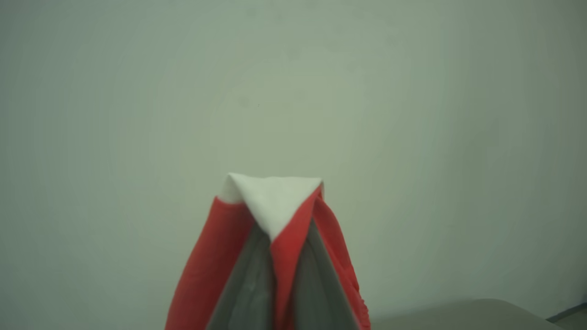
the surface at column 166, row 209 distance from the surface at column 460, row 38 (centimetres) ... 80
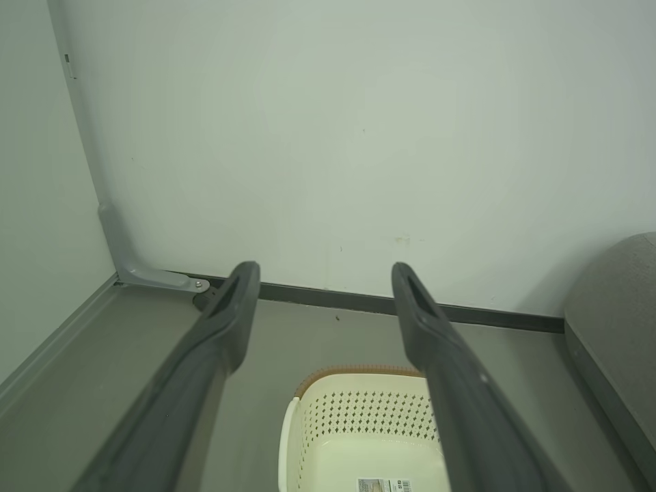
the surface at column 428, row 427 distance from the surface at column 160, row 90 (centimetres) ... 74
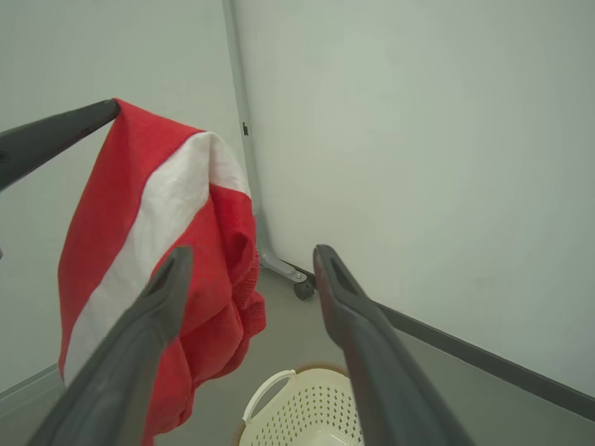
the surface at column 108, row 33 distance from the surface at column 522, row 319 (centimetres) ... 97
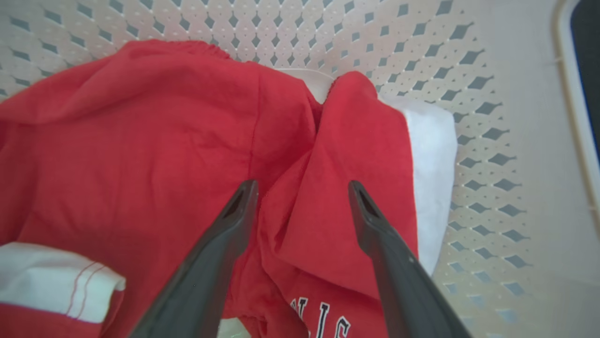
the surface at column 234, row 42 distance from the surface at column 57, row 16 (centimetres) ... 9
